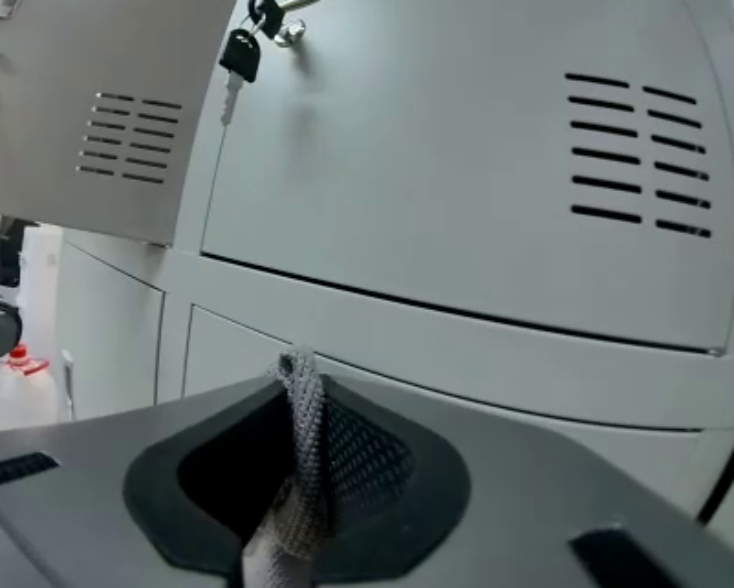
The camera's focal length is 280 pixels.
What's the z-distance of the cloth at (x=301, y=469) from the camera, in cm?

10.5 centimeters

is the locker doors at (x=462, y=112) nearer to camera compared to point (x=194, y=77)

Yes

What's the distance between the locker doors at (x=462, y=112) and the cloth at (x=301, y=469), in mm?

157 millimeters

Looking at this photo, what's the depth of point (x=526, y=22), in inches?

3.2 inches

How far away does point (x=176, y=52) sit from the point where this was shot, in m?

0.117 meters

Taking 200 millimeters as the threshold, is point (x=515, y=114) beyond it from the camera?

No

